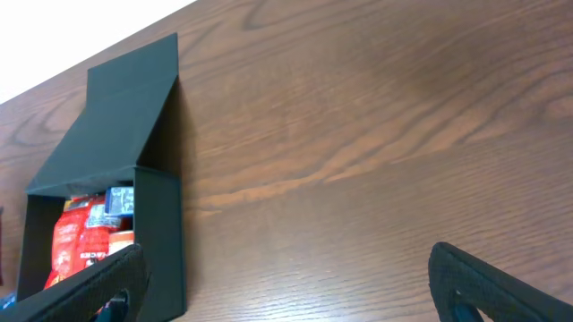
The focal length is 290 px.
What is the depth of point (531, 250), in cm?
26.1
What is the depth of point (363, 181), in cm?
32.4
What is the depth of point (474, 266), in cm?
7.5
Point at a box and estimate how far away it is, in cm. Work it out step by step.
Location: (106, 155)
Edges: (34, 177), (179, 177)
Size in pixels = 179 - 34 = 145 px
Real size ~ 20.8 cm
Depth = focal length * real size / size in pixels = 290 * 20.8 / 145 = 41.6 cm
